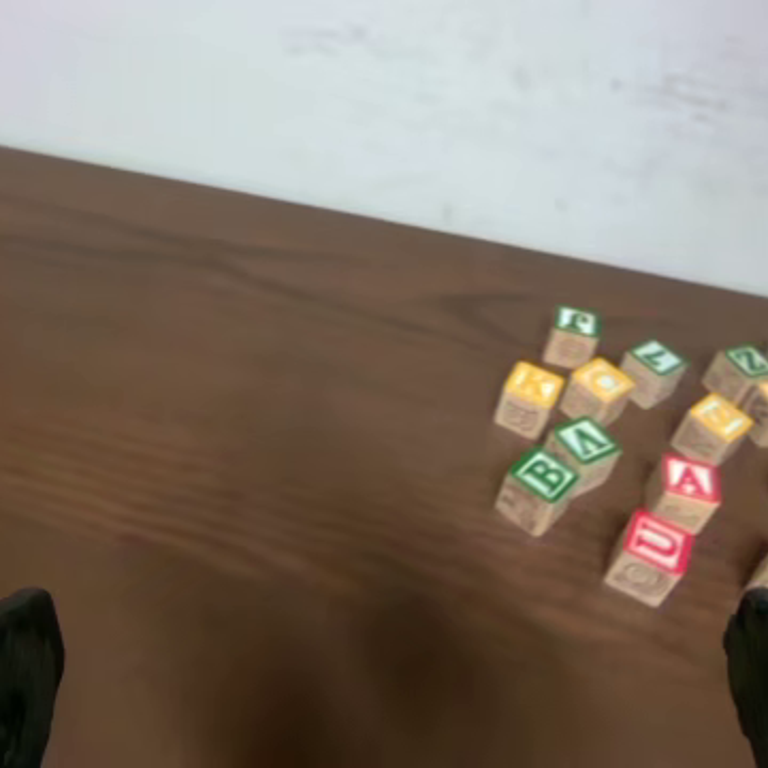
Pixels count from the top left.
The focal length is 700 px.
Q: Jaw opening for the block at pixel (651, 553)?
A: Approx. 3.3 cm
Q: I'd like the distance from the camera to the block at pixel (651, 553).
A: Approx. 34.0 cm
